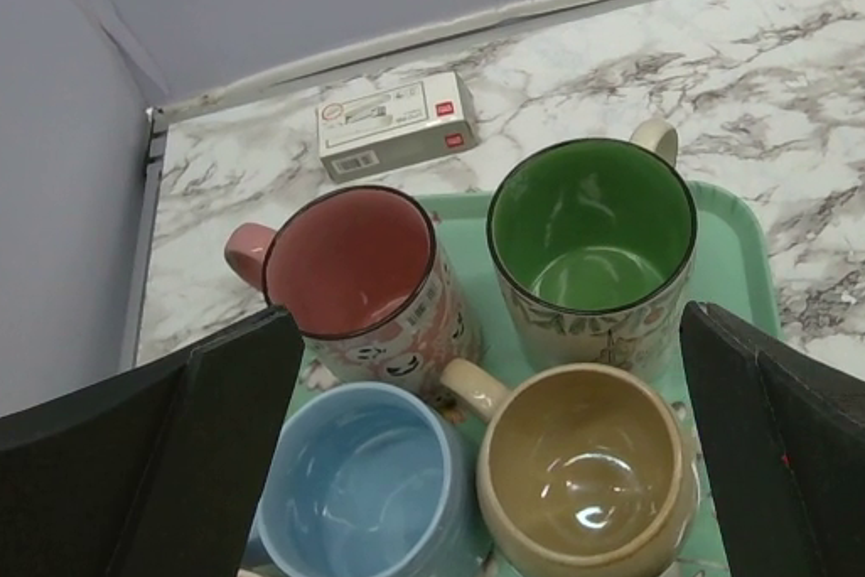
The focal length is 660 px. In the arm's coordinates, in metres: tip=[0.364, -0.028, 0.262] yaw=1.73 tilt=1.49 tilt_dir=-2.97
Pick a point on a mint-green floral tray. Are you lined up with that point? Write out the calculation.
Mint-green floral tray: at (734, 279)
Spot straight below the gripper: (571, 530)
Gap right in the picture ≈ 0.108 m
Gap up in the picture ≈ 0.143 m
Picture right, in the arm's axes = (cos(yaw), sin(yaw)) = (cos(1.73), sin(1.73)) = (-0.159, 0.987)
Picture up, in the arm's axes = (-sin(yaw), cos(yaw)) = (-0.987, -0.159)
Move = gap right * picture right + gap up * picture up = 0.108 * (-0.159, 0.987) + 0.143 * (-0.987, -0.159) = (-0.158, 0.084) m
Goal = tip + move = (0.364, -0.028) + (-0.158, 0.084) = (0.206, 0.056) m
Length of the move = sqrt((-0.158)^2 + 0.084^2) = 0.179 m
Lined up (within 0.02 m)? 0.179 >= 0.02, so no
